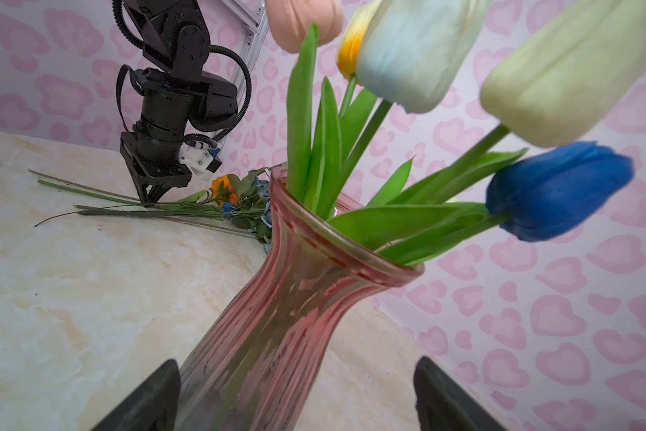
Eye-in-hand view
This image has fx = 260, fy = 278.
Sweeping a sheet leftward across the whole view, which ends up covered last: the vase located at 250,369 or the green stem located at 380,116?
The vase

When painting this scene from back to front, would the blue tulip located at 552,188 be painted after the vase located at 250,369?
Yes

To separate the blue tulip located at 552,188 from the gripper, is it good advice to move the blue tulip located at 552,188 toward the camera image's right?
Yes

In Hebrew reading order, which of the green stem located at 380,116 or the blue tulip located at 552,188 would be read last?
The green stem

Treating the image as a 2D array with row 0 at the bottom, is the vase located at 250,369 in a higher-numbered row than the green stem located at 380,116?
No

